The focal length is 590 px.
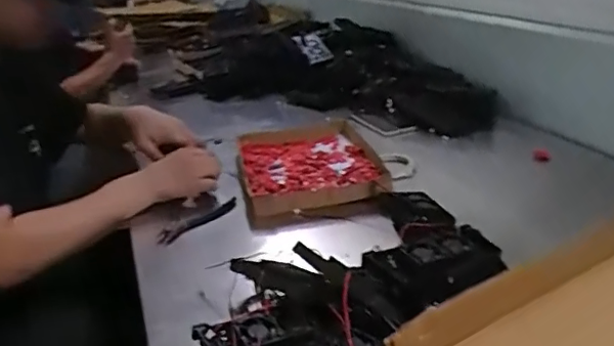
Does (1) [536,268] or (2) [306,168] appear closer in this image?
(1) [536,268]

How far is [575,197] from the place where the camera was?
1.128 m

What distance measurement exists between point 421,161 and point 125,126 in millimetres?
619

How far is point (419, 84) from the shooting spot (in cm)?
150.2

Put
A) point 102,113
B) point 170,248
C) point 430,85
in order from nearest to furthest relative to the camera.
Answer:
point 170,248 < point 102,113 < point 430,85

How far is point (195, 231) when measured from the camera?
2.881 feet

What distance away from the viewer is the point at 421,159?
1.171 meters

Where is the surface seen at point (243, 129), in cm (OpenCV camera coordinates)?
(-17.8, -12.1, 163.3)

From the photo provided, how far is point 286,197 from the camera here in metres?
0.928

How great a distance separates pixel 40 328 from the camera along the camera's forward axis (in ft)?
3.150

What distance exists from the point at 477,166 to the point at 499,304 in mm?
657

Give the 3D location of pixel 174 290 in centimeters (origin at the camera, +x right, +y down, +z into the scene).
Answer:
(-17.0, 15.0, 75.3)

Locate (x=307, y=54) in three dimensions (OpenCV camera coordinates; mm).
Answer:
(1, -298, 1484)

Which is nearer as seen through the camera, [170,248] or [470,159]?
[170,248]

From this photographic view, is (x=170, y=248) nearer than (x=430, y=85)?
Yes

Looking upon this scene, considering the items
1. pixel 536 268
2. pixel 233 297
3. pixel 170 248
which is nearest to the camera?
pixel 536 268

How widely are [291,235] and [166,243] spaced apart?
186 mm

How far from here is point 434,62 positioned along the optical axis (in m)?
1.468

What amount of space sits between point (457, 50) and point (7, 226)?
1.028 m

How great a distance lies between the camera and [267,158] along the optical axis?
1166mm

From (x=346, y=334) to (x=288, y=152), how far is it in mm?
611

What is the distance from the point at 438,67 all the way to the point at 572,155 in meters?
0.482

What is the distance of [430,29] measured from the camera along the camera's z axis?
1.352 meters
